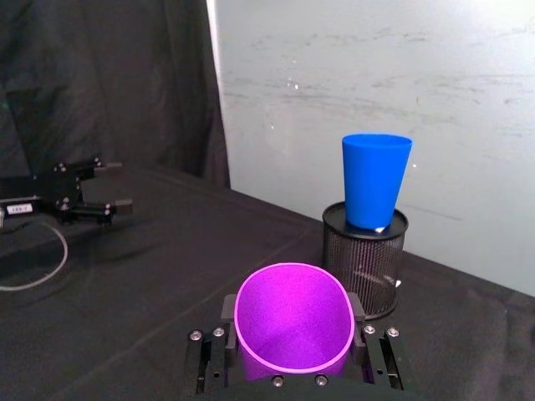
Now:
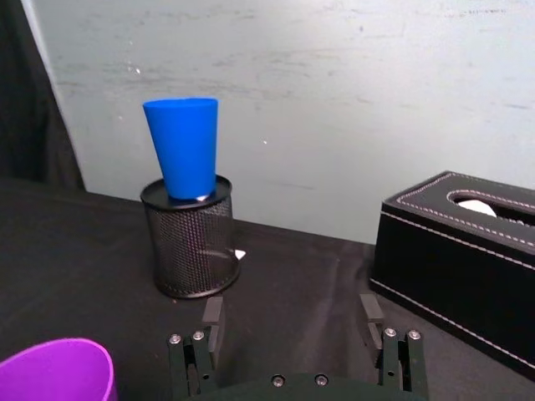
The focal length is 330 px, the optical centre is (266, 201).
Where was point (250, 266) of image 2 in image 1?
[406, 299]
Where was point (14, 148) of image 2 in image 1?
[186, 146]
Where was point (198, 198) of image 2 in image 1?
[377, 229]
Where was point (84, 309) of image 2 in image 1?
hidden
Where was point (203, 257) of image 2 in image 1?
[370, 283]
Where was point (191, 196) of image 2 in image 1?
[370, 227]
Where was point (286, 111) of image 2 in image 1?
[445, 137]
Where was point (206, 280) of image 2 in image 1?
[368, 303]
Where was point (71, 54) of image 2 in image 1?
[240, 70]
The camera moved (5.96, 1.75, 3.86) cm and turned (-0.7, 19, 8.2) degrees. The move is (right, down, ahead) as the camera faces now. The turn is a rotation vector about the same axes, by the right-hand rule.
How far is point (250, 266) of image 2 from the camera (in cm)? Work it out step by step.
Match in image 1: (406, 299)
Lens distortion: small
Without the rotation = (406, 299) rotated by (0.7, -19, -8.2) degrees = (300, 275)
Shift in x = 300 - 250 = 50 px
Pixels from centre = 300 - 266 = 34 px
Depth = (focal length * move right - pixels from centre * move ahead) / shift = (330 * 5.96 - 34 * 3.86) / 50 = (1966.8 - 131.24) / 50 = 1835.56 / 50 = 36.7 cm
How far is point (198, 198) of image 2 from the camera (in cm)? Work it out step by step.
Match in image 1: (377, 229)
Lens distortion: small
Without the rotation = (377, 229) rotated by (0.7, -19, -8.2) degrees = (266, 216)
Shift in x = 266 - 198 = 68 px
Pixels from centre = 266 - 266 = 0 px
Depth = (focal length * move right - pixels from centre * move ahead) / shift = (330 * 5.96 - 0 * 3.86) / 68 = (1966.8 - 0) / 68 = 1966.8 / 68 = 28.9 cm
